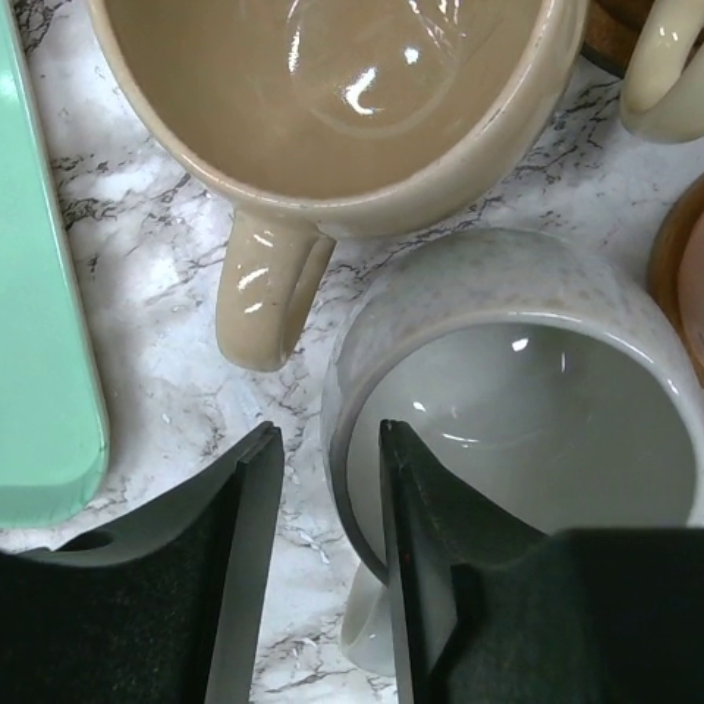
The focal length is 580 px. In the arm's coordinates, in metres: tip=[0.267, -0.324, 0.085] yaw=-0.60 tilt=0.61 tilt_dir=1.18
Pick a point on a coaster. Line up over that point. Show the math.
Coaster: at (679, 223)
Going straight down, the gripper lands at: (329, 431)
Offset right in the image: about 0.101 m
Offset up in the image: about 0.050 m
Image right, in the arm's axes = (cos(yaw), sin(yaw)) = (cos(-0.60), sin(-0.60)) = (0.825, -0.565)
Image up, in the arm's axes = (-sin(yaw), cos(yaw)) = (0.565, 0.825)
Move = offset right * image right + offset up * image up = 0.101 * (0.825, -0.565) + 0.050 * (0.565, 0.825) = (0.112, -0.016) m
Target = tip + move = (0.267, -0.324) + (0.112, -0.016) = (0.379, -0.340) m
Length of the move = sqrt(0.112^2 + (-0.016)^2) = 0.113 m
Lined up before the move (within 0.02 m)? 0.113 >= 0.02, so no
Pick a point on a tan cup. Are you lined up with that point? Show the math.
Tan cup: at (343, 118)
Going straight down, the gripper lands at: (329, 431)
Offset right in the image: about -0.005 m, ignoring height (the point only appears right of the landing spot because of the viewpoint)
Offset up in the image: about 0.082 m
Image right, in the arm's axes = (cos(yaw), sin(yaw)) = (cos(-0.60), sin(-0.60)) = (0.825, -0.565)
Image up, in the arm's axes = (-sin(yaw), cos(yaw)) = (0.565, 0.825)
Move = offset right * image right + offset up * image up = -0.005 * (0.825, -0.565) + 0.082 * (0.565, 0.825) = (0.042, 0.070) m
Target = tip + move = (0.267, -0.324) + (0.042, 0.070) = (0.309, -0.254) m
Length of the move = sqrt(0.042^2 + 0.070^2) = 0.082 m
Lined up (within 0.02 m)? 0.082 >= 0.02, so no
